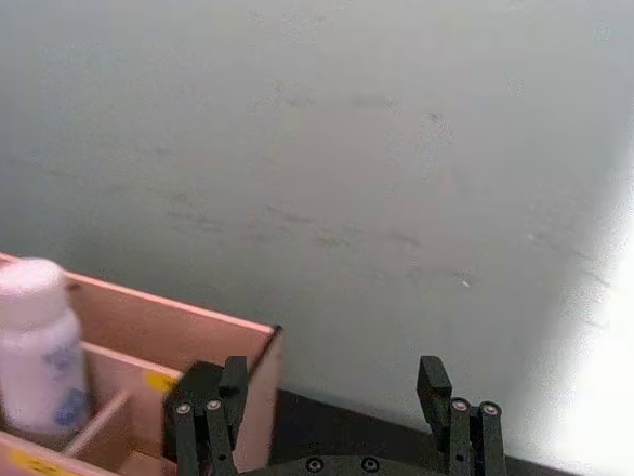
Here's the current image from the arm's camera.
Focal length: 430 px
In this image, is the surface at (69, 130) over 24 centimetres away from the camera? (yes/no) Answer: Yes
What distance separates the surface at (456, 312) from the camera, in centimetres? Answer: 36.7 centimetres from the camera.
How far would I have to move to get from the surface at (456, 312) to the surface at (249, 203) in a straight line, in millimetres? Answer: Estimated: 202 millimetres.
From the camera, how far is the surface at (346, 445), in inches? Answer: That's 14.8 inches.
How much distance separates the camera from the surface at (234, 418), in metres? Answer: Roughly 0.137 metres from the viewpoint.
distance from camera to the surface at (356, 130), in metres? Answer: It's 0.328 metres away.
